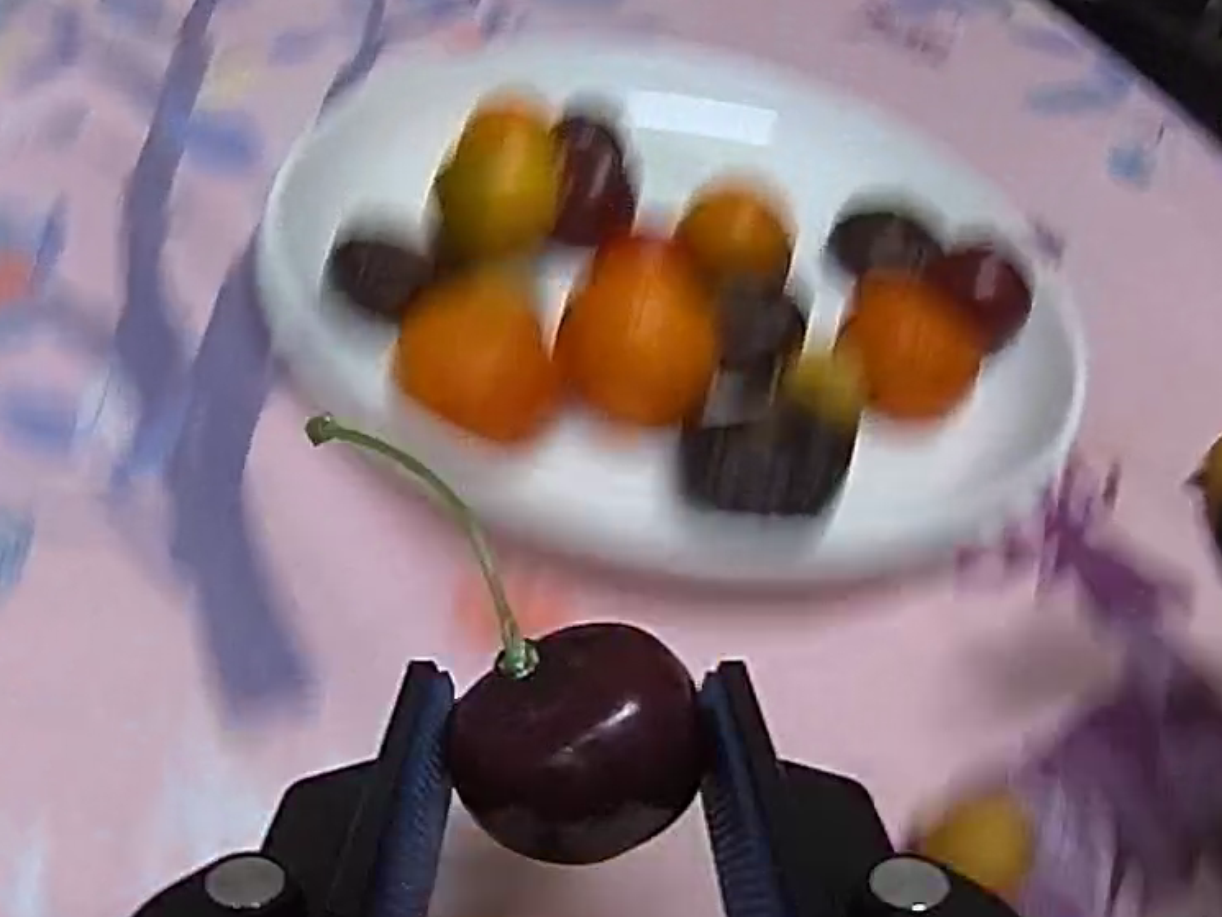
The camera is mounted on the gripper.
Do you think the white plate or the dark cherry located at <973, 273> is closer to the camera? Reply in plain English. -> Looks like the dark cherry.
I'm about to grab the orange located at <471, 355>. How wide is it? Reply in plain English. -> Roughly 1.4 inches.
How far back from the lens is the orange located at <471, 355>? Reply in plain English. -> The camera is 9.4 inches from the orange located at <471, 355>.
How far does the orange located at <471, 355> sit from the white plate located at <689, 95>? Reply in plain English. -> 7.9 inches
